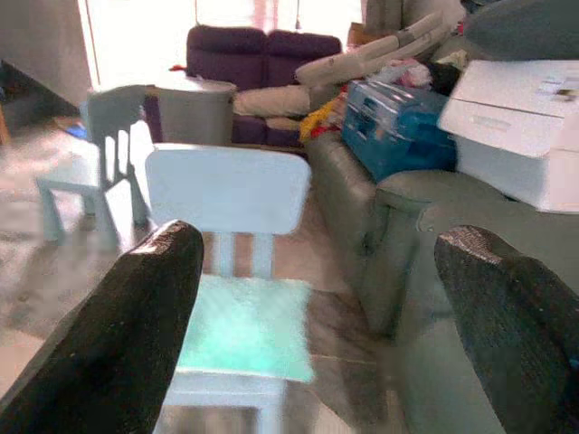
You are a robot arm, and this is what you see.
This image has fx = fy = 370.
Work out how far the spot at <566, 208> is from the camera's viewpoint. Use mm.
715 mm

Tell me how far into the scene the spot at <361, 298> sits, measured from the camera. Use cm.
109.7 cm

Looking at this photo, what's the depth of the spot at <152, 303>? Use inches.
2.7 in

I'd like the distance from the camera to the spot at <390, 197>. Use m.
0.875 m

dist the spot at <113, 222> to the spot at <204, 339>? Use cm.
85.2 cm

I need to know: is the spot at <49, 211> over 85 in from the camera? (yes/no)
no

